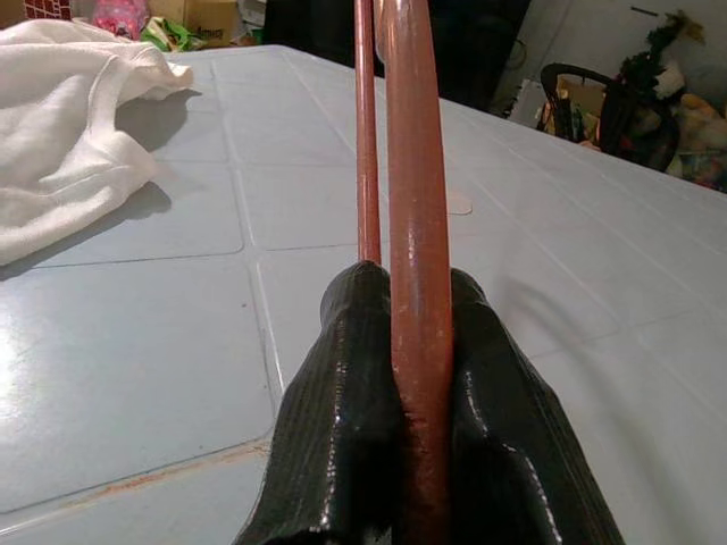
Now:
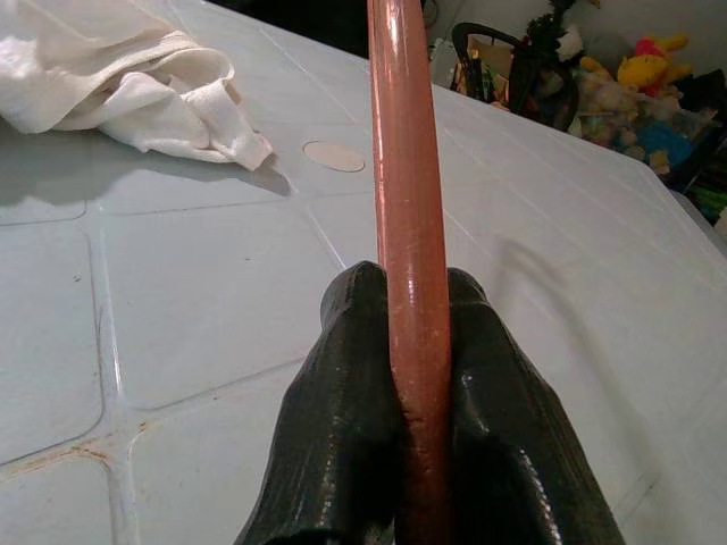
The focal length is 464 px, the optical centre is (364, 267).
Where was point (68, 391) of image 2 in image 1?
[247, 399]
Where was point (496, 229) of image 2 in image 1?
[605, 274]
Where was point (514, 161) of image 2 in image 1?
[617, 205]
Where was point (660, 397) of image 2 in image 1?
out of view
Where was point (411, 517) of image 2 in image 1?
on the gripper
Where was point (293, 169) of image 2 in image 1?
hidden
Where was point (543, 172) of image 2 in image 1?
[649, 216]
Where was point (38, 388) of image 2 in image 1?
[224, 395]
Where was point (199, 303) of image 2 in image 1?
hidden
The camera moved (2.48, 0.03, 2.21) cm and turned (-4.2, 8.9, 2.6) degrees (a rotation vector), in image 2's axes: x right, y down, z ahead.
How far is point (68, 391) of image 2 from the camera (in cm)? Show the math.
Match in image 1: (247, 399)
Lens distortion: small
Without the rotation = (247, 399) rotated by (4.2, -8.9, -2.6) degrees = (175, 376)
Shift in x = 175 - 68 = 107 px
Pixels from centre = 175 - 364 = -189 px
Depth = (focal length * move right - pixels from centre * move ahead) / shift = (464 * 2.48 - (-189) * 2.21) / 107 = (1150.72 - (-417.69)) / 107 = 1568.41 / 107 = 14.7 cm
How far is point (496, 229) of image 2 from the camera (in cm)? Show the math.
Match in image 1: (605, 274)
Lens distortion: small
Without the rotation = (605, 274) rotated by (4.2, -8.9, -2.6) degrees = (519, 232)
Shift in x = 519 - 496 = 23 px
Pixels from centre = 519 - 364 = 155 px
Depth = (focal length * move right - pixels from centre * move ahead) / shift = (464 * 2.48 - 155 * 2.21) / 23 = (1150.72 - 342.55) / 23 = 808.17 / 23 = 35.1 cm
